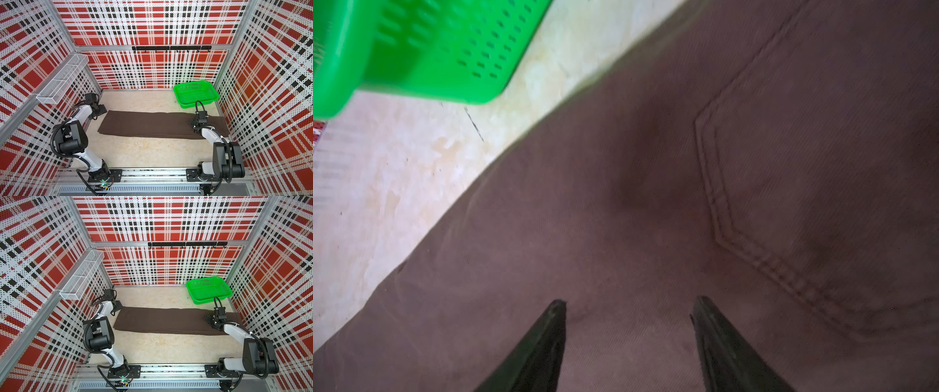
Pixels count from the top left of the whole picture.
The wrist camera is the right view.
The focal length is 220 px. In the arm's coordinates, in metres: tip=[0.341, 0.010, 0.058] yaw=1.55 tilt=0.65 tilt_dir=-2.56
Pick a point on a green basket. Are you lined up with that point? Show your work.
Green basket: pixel (431, 51)
Where the gripper would land if it went straight down: (657, 284)
Error right in the image ≈ -0.118 m
Error up in the image ≈ 0.130 m
Image right, in the arm's axes = (cos(yaw), sin(yaw)) = (cos(1.55), sin(1.55)) = (0.021, 1.000)
Image up, in the arm's axes = (-sin(yaw), cos(yaw)) = (-1.000, 0.021)
Move = error right × image right + error up × image up = -0.118 × (0.021, 1.000) + 0.130 × (-1.000, 0.021) = (-0.132, -0.115) m
New position = tip + move = (0.341, 0.010) + (-0.132, -0.115) = (0.209, -0.105) m
Length of the move = √((-0.132)² + (-0.115)²) = 0.175 m
Lined up (within 0.02 m)? 0.175 ≥ 0.02, so no
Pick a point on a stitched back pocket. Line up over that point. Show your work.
Stitched back pocket: pixel (821, 170)
Where the gripper would land if it went straight down: (657, 284)
Error right in the image ≈ 0.083 m
Error up in the image ≈ 0.063 m
Image right, in the arm's axes = (cos(yaw), sin(yaw)) = (cos(1.55), sin(1.55)) = (0.021, 1.000)
Image up, in the arm's axes = (-sin(yaw), cos(yaw)) = (-1.000, 0.021)
Move = error right × image right + error up × image up = 0.083 × (0.021, 1.000) + 0.063 × (-1.000, 0.021) = (-0.061, 0.084) m
New position = tip + move = (0.341, 0.010) + (-0.061, 0.084) = (0.280, 0.094) m
Length of the move = √((-0.061)² + 0.084²) = 0.104 m
Lined up before moving (within 0.02 m)? 0.104 ≥ 0.02, so no
